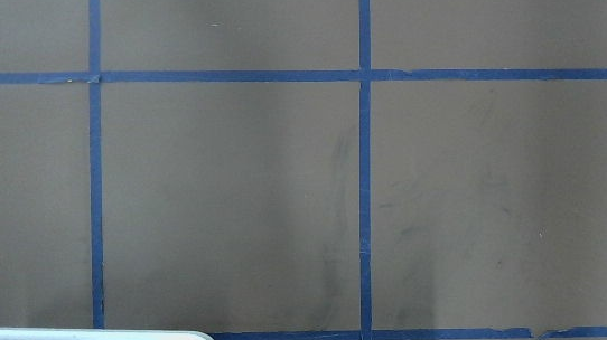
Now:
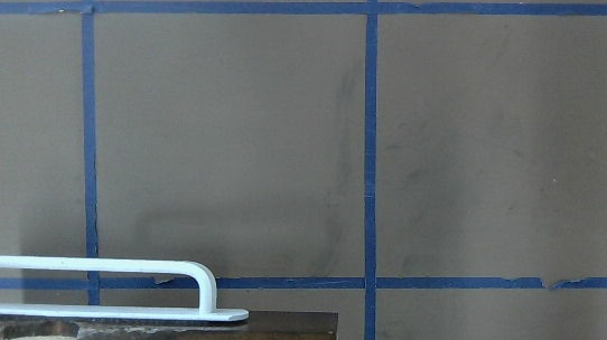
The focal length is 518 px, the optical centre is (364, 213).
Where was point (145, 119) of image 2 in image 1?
[149, 181]
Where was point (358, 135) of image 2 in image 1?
[353, 195]
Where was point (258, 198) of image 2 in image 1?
[257, 256]
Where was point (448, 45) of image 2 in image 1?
[437, 109]
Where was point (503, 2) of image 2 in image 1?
[488, 69]
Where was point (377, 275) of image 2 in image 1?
[373, 328]
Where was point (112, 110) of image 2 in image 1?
[118, 173]
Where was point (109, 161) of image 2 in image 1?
[114, 222]
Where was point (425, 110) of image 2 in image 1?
[416, 170]
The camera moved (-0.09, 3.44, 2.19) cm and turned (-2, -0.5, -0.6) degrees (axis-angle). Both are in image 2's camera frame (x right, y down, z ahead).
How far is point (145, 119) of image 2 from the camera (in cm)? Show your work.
Same point in image 1: (149, 181)
Lens distortion: small
Without the rotation = (149, 181) rotated by (2, 0.5, 0.6) degrees = (154, 161)
Shift in y = 161 - 119 = 42 px
Pixels from centre = 161 - 213 = -52 px
Depth = (focal length * move down - pixels from centre * move ahead) / shift = (518 * 3.44 - (-52) * 2.19) / 42 = (1781.92 - (-113.88)) / 42 = 1895.8 / 42 = 45.1 cm
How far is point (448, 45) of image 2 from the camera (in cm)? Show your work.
Same point in image 1: (437, 109)
Lens distortion: small
Without the rotation = (437, 109) rotated by (2, 0.5, 0.6) degrees = (443, 91)
Shift in y = 91 - 45 = 46 px
Pixels from centre = 91 - 213 = -122 px
Depth = (focal length * move down - pixels from centre * move ahead) / shift = (518 * 3.44 - (-122) * 2.19) / 46 = (1781.92 - (-267.18)) / 46 = 2049.1 / 46 = 44.5 cm
